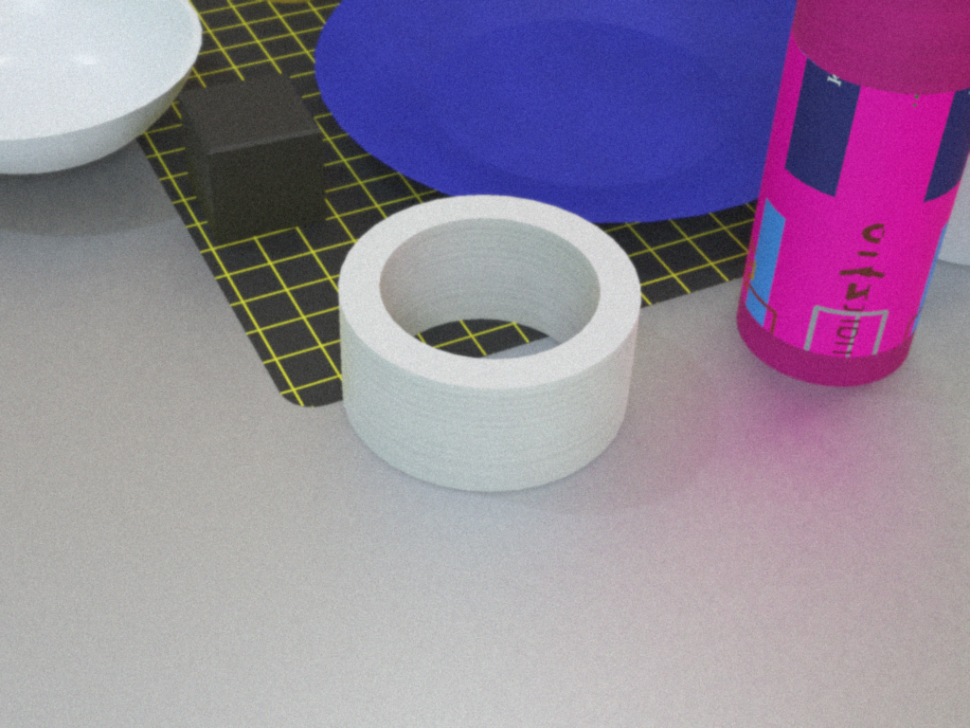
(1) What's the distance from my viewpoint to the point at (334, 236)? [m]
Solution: Maybe 0.613 m.
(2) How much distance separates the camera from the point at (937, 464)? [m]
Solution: 0.531 m from the camera.
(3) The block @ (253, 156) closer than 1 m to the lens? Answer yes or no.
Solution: Yes
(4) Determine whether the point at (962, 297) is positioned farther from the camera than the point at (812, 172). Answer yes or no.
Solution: Yes
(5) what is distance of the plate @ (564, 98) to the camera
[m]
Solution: Approximately 0.688 m.
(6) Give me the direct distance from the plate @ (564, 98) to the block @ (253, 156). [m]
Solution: Close to 0.168 m.
